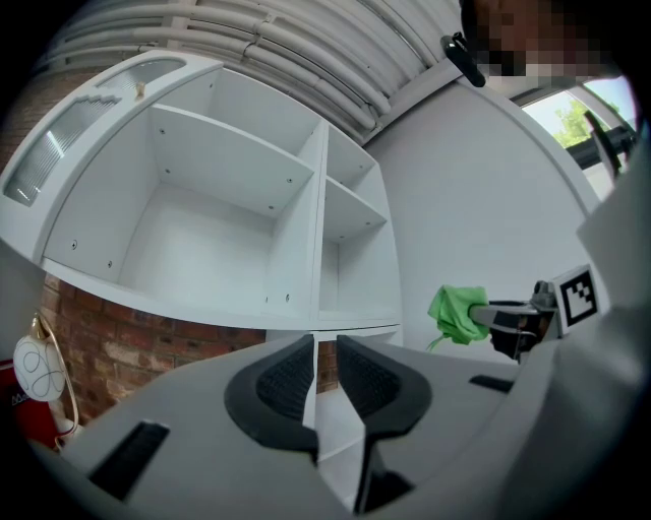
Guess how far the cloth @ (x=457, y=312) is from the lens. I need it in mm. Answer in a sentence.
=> The cloth @ (x=457, y=312) appears at a camera distance of 184 millimetres.
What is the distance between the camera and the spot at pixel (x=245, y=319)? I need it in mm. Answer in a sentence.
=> The range from the camera to the spot at pixel (x=245, y=319) is 172 millimetres.
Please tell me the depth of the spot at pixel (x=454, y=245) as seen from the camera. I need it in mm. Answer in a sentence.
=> Judging by eye, the spot at pixel (x=454, y=245) is 576 millimetres from the camera.
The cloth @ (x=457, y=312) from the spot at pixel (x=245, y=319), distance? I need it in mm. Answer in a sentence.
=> The distance of the cloth @ (x=457, y=312) from the spot at pixel (x=245, y=319) is about 299 millimetres.
